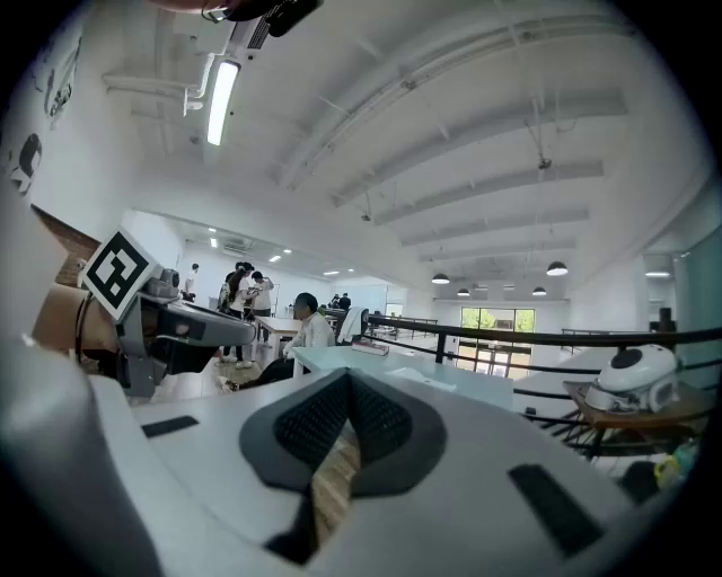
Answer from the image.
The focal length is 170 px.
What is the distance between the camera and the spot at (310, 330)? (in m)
1.489 m

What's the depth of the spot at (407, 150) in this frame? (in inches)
94.8 in

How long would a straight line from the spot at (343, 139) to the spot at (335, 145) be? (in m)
0.176 m

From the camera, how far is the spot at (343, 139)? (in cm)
201.3 cm

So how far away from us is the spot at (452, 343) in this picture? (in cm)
655.9 cm

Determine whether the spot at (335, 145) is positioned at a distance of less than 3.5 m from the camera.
Yes

